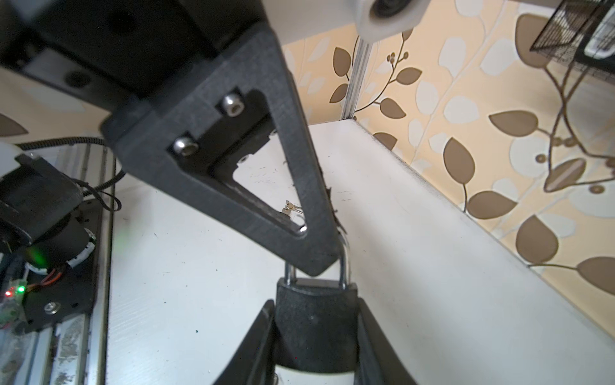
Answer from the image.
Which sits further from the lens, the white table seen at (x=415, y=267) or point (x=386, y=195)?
point (x=386, y=195)
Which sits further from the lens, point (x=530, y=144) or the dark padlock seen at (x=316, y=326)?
point (x=530, y=144)
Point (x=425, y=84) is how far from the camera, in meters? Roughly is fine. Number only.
0.59
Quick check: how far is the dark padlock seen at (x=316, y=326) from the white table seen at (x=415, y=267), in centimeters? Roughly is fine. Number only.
40
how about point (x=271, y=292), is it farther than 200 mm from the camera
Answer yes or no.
yes
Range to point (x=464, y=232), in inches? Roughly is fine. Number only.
20
